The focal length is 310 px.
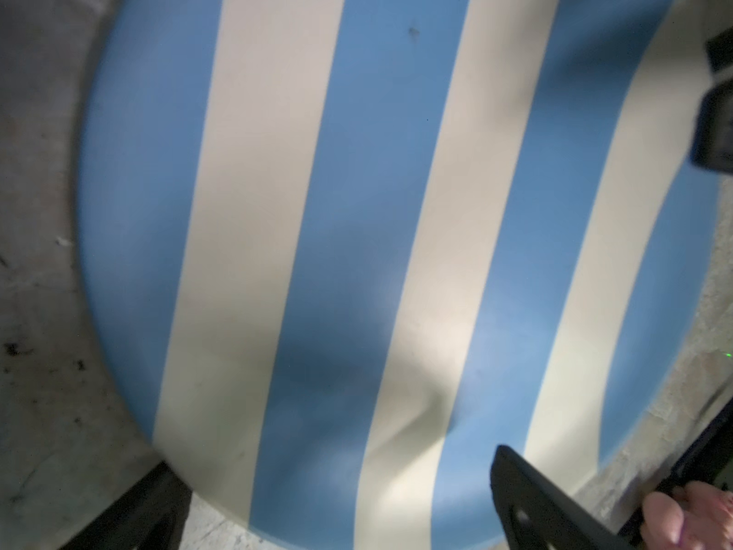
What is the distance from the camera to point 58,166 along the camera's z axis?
0.069m

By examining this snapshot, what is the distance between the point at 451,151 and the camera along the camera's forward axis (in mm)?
91

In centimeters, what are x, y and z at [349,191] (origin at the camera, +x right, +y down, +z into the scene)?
(-0.5, -2.1, 8.5)

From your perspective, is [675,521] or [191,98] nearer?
[191,98]

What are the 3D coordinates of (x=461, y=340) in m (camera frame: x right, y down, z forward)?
(0.031, 0.021, 0.105)

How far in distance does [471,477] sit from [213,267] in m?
0.112

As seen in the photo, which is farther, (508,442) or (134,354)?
(508,442)

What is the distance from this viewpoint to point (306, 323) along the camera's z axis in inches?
3.49

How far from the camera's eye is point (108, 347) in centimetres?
7.4

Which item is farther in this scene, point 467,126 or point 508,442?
point 508,442

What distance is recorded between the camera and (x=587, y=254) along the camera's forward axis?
0.112m

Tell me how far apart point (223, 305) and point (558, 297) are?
10.9cm

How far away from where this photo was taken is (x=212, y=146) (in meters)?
0.074

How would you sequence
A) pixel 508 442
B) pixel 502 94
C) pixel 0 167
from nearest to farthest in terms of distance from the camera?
1. pixel 0 167
2. pixel 502 94
3. pixel 508 442

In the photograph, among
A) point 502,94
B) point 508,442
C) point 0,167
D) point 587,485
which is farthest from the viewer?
point 587,485

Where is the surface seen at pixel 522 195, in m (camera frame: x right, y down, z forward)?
(0.047, -0.023, 0.099)

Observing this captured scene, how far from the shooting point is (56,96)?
6.7cm

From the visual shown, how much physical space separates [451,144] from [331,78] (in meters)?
0.037

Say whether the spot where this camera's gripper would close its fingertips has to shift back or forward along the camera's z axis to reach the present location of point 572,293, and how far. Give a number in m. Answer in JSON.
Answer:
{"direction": "forward", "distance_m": 0.021}

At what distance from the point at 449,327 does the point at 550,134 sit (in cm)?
6.3

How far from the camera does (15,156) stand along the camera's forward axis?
66mm

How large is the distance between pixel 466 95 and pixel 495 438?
108 millimetres

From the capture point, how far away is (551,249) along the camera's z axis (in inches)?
4.20

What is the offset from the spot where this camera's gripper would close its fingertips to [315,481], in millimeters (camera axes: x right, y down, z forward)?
(-8, 8, 2)

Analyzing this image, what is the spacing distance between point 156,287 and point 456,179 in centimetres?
8.6

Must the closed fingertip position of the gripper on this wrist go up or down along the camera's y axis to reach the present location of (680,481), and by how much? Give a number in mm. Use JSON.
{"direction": "down", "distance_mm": 65}

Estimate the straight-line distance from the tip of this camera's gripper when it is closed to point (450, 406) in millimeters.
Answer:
42
